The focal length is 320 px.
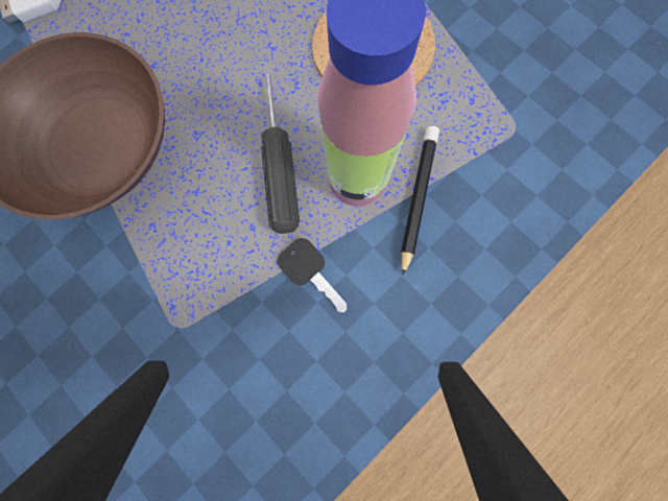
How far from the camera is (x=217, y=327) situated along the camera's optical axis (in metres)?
0.214

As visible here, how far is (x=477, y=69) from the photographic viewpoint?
23.7cm

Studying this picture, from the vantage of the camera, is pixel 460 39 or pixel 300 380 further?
pixel 460 39

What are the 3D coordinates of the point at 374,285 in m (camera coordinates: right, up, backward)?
(0.027, -0.024, -0.215)

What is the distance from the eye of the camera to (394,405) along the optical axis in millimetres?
202

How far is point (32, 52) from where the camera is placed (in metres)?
0.215

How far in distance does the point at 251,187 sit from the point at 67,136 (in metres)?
0.143

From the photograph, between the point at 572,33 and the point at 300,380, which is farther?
the point at 572,33

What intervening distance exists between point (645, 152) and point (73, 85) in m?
0.413

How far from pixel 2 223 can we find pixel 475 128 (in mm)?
350

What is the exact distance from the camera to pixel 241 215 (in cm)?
22.4

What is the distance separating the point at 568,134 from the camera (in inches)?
8.93

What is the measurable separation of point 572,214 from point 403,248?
0.396ft

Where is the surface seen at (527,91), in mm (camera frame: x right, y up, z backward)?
(142, 117, -233)

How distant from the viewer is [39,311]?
219 millimetres

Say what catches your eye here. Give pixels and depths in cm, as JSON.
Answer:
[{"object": "bowl", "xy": [75, 125], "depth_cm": 23.4}, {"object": "screwdriver", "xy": [279, 174], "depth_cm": 20.6}, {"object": "pencil", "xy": [419, 196], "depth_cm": 21.3}, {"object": "bottle", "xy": [367, 92], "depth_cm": 11.1}, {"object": "key", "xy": [307, 268], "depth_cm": 21.3}]

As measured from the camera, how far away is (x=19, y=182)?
214mm

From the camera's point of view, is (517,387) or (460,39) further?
(517,387)
